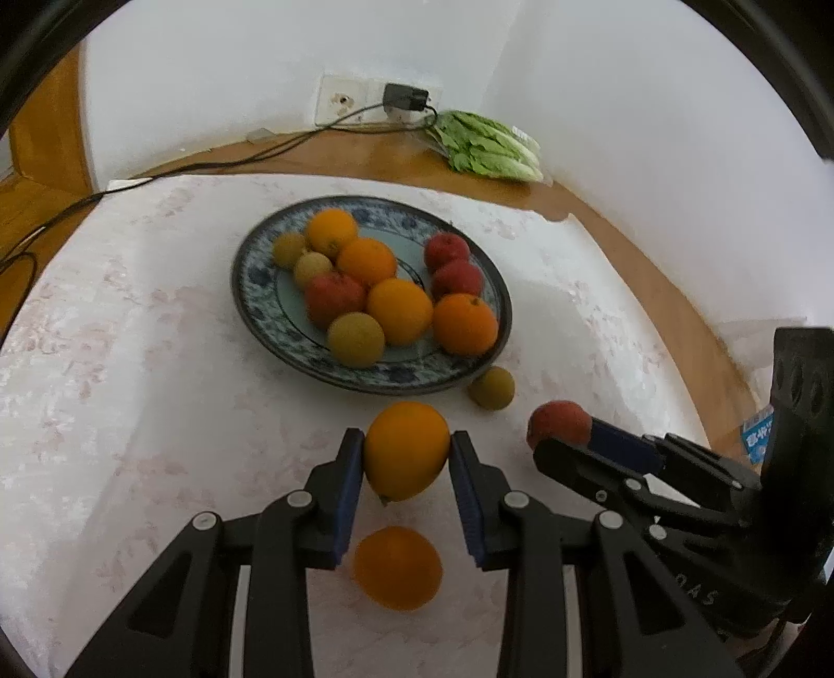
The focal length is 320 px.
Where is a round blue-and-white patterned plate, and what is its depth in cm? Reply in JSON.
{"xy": [250, 308], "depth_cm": 15.0}
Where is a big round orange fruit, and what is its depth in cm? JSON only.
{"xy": [405, 450], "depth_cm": 10.5}
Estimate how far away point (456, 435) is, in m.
0.114
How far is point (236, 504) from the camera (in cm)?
11.1
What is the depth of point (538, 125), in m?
0.500
